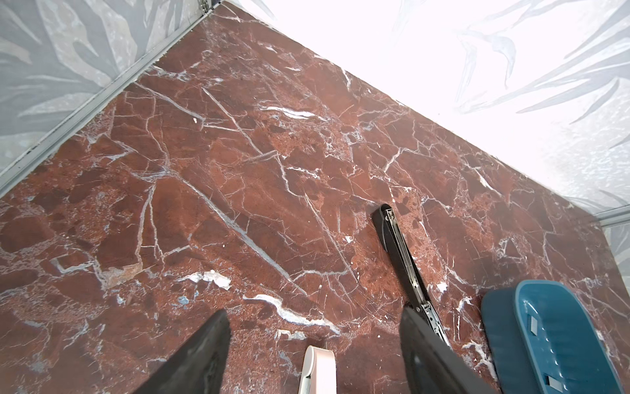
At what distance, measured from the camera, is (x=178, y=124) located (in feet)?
1.038

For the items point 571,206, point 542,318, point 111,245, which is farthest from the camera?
point 571,206

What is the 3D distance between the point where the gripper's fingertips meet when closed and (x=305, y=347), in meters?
0.200

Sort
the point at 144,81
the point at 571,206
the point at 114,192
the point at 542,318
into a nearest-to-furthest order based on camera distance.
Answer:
1. the point at 114,192
2. the point at 144,81
3. the point at 542,318
4. the point at 571,206

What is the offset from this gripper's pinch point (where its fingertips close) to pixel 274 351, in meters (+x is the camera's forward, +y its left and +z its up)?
(0.153, 0.044, -0.111)

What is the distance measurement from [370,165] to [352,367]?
0.291 metres

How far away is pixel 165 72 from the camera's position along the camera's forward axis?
13.46 inches

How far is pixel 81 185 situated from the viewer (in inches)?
9.75

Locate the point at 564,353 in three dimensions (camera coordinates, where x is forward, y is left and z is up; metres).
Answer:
(0.358, -0.407, -0.239)

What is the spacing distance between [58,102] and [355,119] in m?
0.455

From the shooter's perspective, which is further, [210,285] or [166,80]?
[166,80]

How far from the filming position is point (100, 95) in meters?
0.313

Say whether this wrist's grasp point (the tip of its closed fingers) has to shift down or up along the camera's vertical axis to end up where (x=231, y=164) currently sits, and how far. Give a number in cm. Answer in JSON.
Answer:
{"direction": "up", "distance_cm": 9.4}

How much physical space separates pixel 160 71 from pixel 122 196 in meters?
0.198

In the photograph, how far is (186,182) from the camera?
28.8 cm

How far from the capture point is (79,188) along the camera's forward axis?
0.806 feet

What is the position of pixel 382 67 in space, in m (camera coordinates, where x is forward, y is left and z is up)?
(0.519, -0.160, 0.281)

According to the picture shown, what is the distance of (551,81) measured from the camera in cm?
45.5

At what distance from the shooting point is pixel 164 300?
0.761ft

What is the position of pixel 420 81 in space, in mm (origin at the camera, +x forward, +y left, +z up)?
(521, -250, 252)

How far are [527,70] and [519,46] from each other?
5.6 centimetres

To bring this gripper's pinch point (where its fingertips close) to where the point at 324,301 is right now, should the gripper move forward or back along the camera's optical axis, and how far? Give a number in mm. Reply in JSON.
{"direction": "forward", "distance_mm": 192}

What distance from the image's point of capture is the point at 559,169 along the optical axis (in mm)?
598

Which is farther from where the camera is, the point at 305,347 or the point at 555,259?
the point at 555,259

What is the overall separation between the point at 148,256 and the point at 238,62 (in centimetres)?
33.4

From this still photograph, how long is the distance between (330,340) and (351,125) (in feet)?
1.129

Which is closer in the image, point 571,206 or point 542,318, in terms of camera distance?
point 542,318
